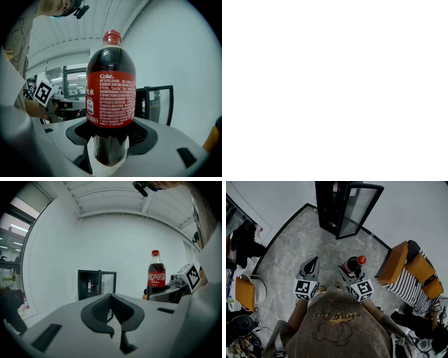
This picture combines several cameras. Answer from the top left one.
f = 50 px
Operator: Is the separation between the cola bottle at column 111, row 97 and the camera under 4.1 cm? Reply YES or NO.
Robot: NO.
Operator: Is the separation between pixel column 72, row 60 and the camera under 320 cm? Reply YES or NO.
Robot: YES.
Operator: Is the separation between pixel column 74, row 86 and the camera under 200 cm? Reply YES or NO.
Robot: YES.
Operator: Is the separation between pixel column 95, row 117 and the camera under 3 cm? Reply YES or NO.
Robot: NO.
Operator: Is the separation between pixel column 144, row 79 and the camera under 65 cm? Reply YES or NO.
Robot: NO.
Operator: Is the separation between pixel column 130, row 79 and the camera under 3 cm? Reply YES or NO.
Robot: NO.
